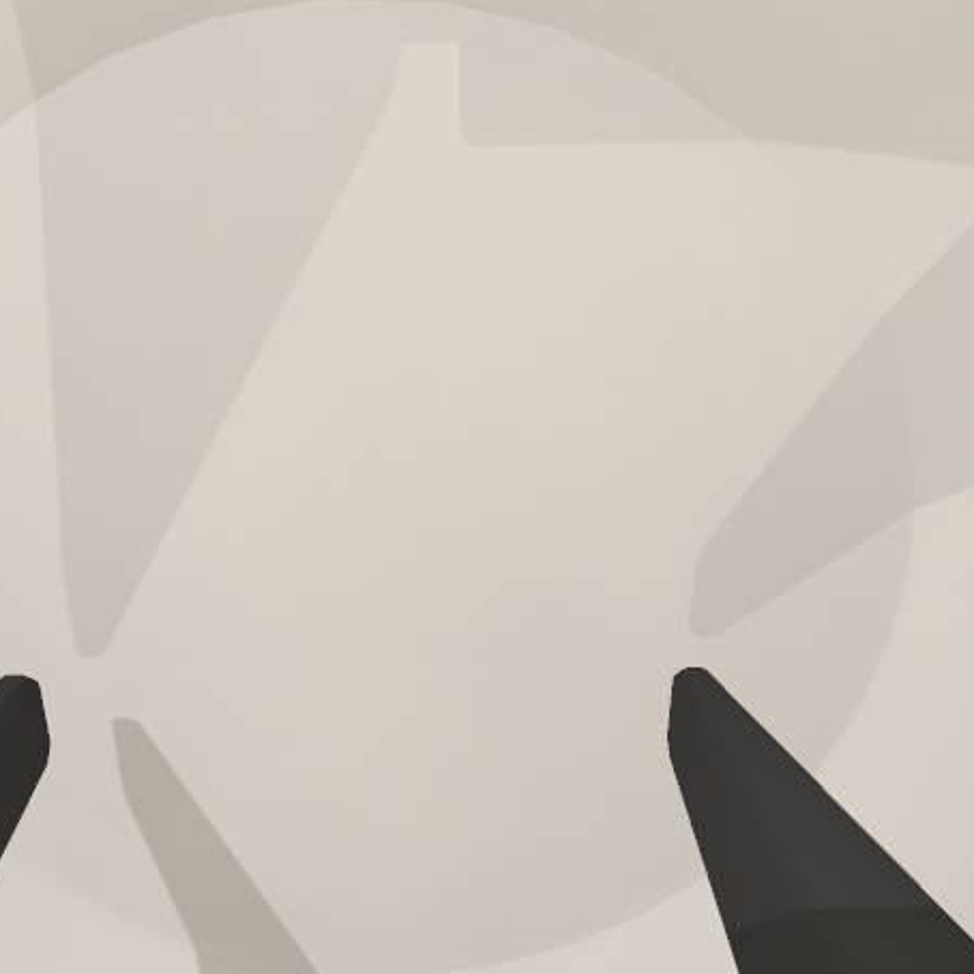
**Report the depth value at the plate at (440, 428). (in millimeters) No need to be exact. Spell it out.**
one hundred twenty-one millimetres

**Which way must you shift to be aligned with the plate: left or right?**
right

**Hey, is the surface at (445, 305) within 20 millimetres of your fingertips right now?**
nope

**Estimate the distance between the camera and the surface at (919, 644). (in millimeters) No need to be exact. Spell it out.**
one hundred thirty-three millimetres

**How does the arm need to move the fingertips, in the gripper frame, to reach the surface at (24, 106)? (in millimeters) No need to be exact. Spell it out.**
thirty-six millimetres left / seventy-one millimetres up / twelve millimetres forward

